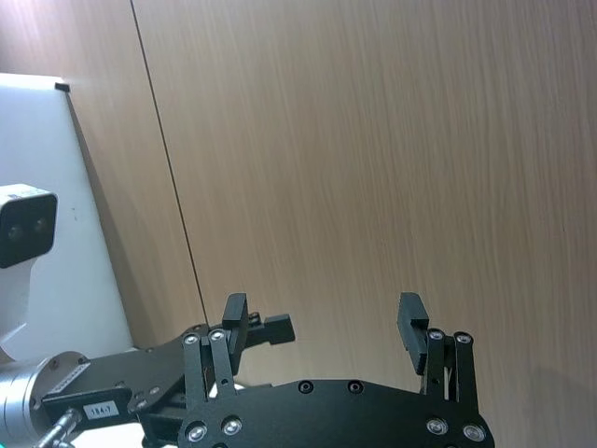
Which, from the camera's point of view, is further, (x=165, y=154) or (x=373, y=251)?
(x=165, y=154)

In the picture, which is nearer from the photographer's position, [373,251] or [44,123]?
[373,251]

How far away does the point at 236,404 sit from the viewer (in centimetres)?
11.3

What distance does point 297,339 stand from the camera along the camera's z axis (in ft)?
1.88

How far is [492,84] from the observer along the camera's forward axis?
13.01 inches

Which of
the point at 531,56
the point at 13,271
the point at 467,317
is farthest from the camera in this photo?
the point at 467,317

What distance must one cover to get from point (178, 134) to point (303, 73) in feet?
0.92

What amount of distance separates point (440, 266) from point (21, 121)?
885 millimetres

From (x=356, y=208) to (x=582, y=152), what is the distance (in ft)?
0.74

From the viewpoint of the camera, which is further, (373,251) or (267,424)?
(373,251)

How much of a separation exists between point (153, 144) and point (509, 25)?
58.8 centimetres

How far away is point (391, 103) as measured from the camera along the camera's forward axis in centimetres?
39.2

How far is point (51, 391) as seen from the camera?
0.22m

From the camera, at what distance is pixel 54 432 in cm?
20.5

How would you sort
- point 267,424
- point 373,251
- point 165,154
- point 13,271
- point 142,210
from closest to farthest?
point 267,424 → point 13,271 → point 373,251 → point 165,154 → point 142,210

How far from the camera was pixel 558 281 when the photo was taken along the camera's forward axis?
33.7 centimetres

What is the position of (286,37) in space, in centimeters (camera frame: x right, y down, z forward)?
(-1.7, -23.1, 45.2)

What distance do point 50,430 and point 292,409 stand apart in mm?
182

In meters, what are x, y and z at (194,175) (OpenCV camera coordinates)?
(-0.181, -0.085, 0.629)

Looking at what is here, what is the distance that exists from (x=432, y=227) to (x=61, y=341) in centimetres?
86.7

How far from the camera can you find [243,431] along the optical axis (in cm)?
10.6

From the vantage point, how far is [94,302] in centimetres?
89.6

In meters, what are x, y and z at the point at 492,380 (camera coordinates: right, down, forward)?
(0.211, 0.171, 0.398)
